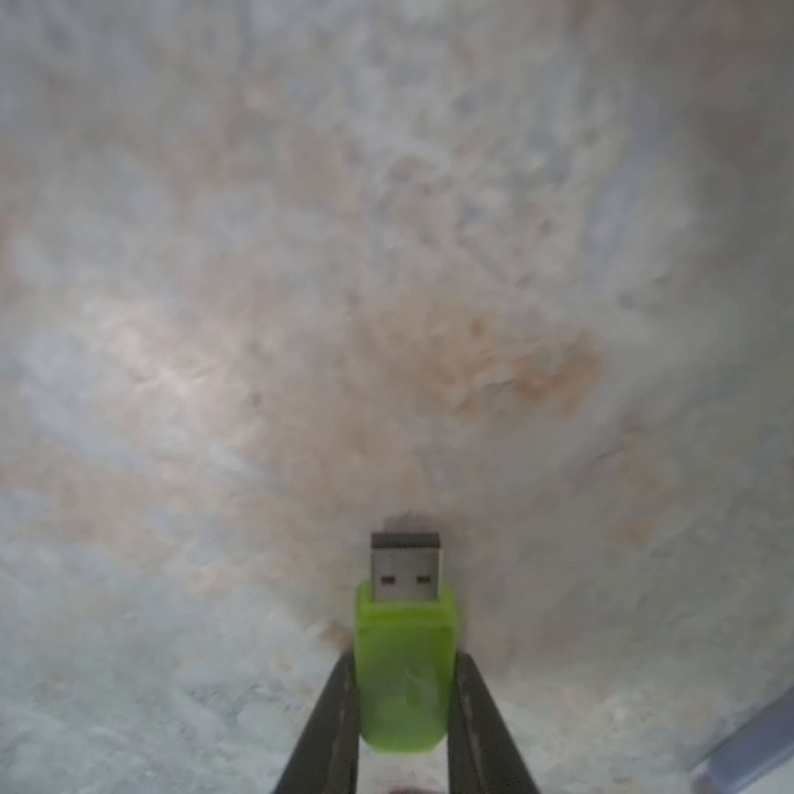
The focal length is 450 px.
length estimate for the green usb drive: 0.043 metres
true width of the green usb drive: 0.018 metres
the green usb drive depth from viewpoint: 0.081 metres
